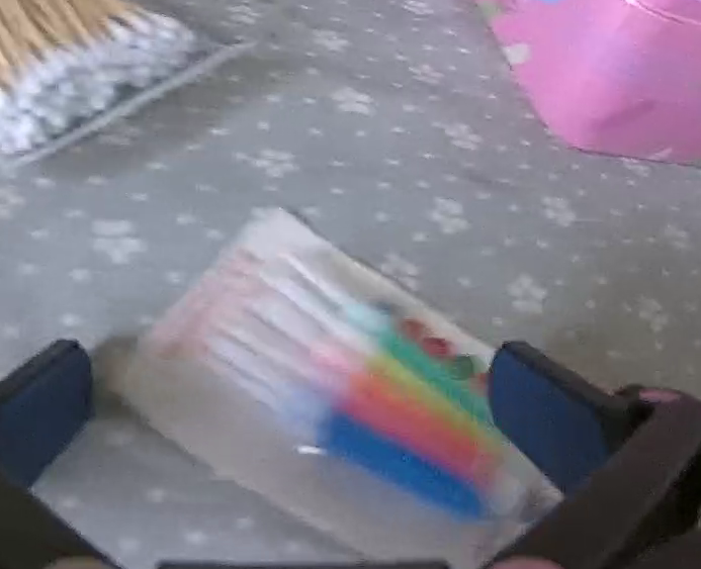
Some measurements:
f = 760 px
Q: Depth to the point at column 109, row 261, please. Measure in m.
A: 0.172 meters
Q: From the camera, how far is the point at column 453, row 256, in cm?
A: 20.8 centimeters
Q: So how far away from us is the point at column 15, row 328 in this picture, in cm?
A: 15.3 centimeters
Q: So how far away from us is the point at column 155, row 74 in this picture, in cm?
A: 20.7 centimeters
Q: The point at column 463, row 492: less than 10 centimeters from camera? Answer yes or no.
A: no
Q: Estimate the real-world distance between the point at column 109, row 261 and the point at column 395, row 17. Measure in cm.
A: 16.5 centimeters
